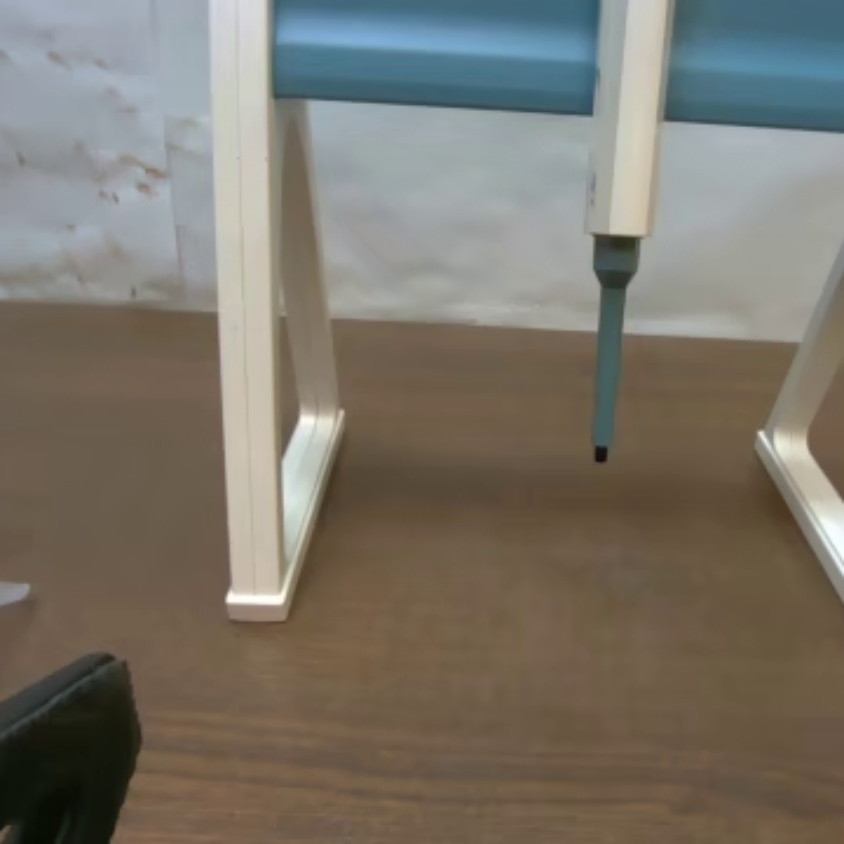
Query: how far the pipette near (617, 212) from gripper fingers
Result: 206 millimeters
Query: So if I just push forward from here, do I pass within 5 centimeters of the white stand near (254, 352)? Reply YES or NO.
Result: NO
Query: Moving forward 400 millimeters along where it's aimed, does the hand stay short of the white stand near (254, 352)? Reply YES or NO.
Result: NO
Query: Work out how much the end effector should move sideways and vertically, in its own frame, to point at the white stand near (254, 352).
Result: 99 millimeters to the left, then 43 millimeters down
